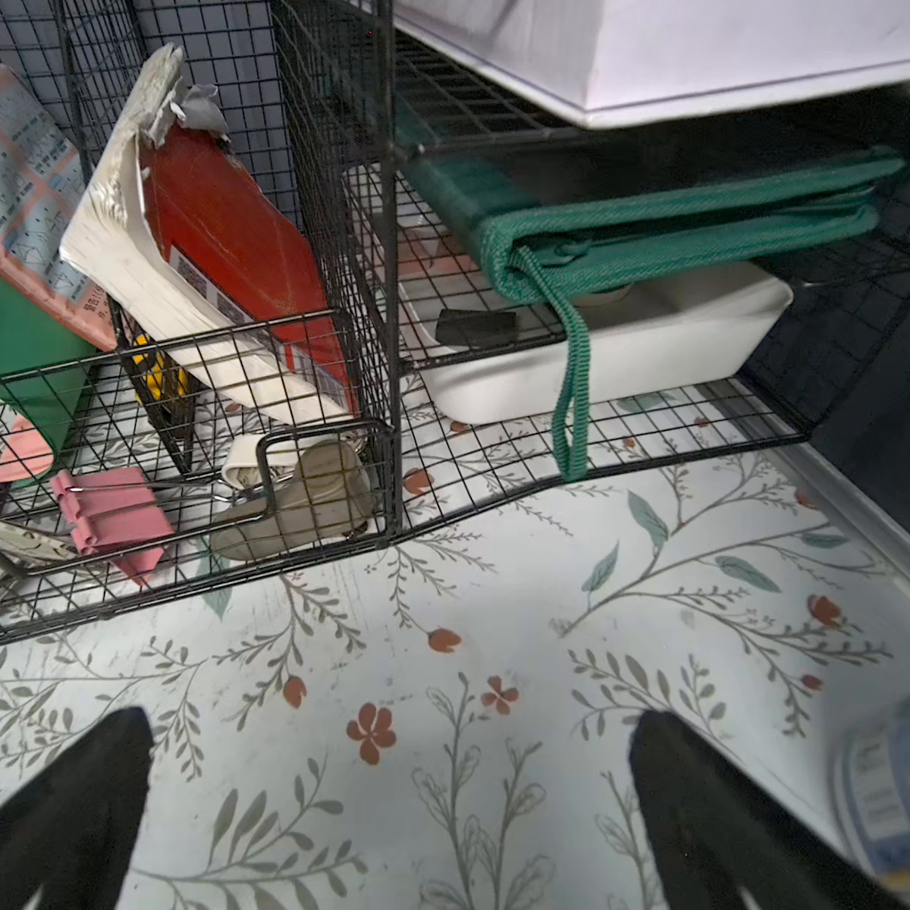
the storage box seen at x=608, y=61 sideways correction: right 50 mm
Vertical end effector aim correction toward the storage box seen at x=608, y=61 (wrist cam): up
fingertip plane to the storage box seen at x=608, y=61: 88 mm
